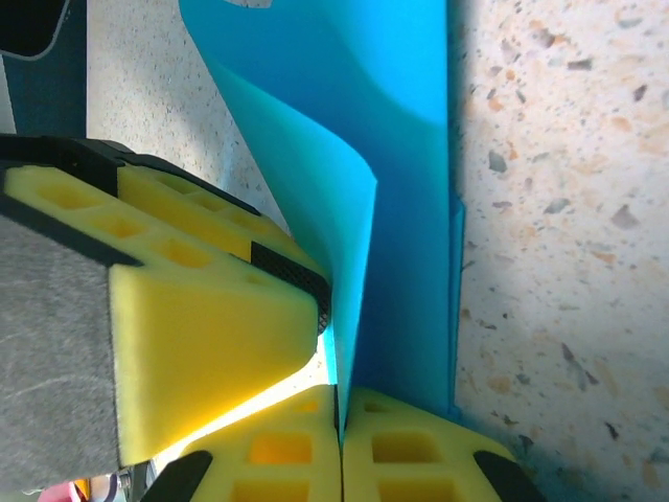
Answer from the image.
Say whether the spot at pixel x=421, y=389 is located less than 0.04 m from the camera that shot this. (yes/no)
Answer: no
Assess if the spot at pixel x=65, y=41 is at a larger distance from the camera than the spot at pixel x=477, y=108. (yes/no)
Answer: yes
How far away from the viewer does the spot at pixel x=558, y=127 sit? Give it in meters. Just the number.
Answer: 0.060
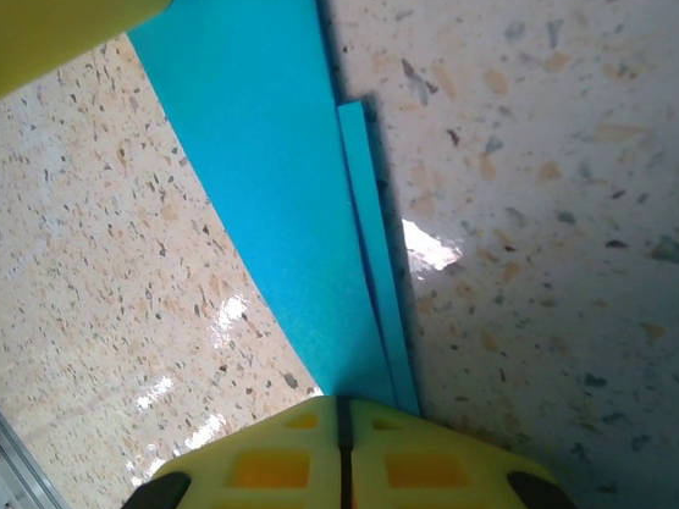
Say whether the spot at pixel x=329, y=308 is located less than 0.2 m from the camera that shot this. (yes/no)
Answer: yes
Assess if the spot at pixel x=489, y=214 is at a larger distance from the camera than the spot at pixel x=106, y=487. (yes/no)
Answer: no
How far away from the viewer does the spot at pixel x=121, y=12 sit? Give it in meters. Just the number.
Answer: 0.068
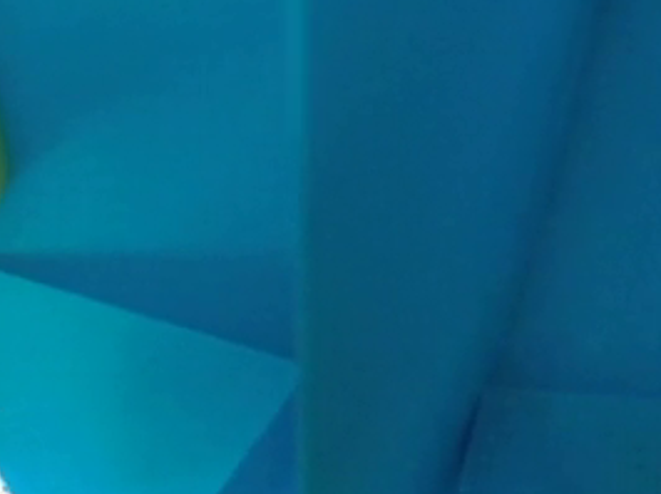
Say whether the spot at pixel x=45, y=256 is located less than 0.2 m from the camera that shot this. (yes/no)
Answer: yes
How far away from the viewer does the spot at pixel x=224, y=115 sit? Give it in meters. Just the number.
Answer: 0.093
